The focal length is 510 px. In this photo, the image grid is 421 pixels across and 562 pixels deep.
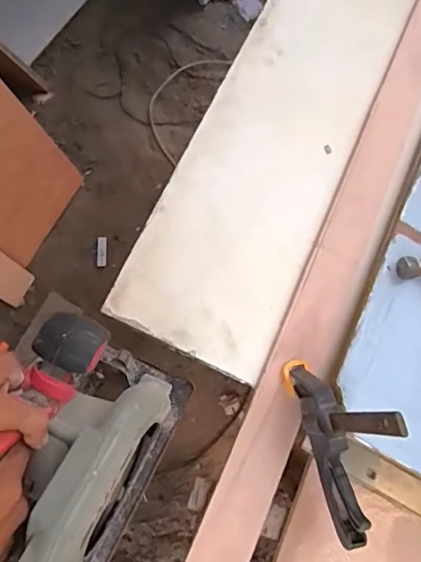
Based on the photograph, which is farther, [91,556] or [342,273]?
[342,273]

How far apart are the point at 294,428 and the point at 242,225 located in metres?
0.28

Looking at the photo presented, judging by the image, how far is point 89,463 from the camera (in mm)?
411

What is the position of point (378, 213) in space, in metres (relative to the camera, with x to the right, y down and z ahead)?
(0.230, -0.094, 0.705)

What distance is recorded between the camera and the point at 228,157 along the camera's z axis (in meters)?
0.74

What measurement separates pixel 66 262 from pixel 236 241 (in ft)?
2.42

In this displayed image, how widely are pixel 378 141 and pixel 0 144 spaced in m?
0.83

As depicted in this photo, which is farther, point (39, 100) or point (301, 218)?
point (39, 100)

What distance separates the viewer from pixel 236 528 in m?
0.58

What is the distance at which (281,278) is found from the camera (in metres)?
0.68

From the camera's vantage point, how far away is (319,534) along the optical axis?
0.62 m

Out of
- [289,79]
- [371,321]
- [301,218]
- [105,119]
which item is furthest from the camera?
[105,119]

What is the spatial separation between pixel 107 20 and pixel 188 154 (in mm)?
1013

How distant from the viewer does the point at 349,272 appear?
26.49 inches

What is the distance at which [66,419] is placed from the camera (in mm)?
470

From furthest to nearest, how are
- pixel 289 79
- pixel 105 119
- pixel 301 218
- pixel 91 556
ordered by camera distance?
pixel 105 119 → pixel 289 79 → pixel 301 218 → pixel 91 556

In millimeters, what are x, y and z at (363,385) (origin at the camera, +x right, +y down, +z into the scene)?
(177, 121, 603)

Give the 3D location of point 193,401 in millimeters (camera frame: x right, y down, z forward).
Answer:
(-42, 293, 1246)

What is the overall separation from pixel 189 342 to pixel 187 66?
1083mm

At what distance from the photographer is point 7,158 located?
1.16 m

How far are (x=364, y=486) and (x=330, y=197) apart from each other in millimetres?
379

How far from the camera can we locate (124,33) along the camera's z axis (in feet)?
4.90

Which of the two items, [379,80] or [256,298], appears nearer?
[256,298]
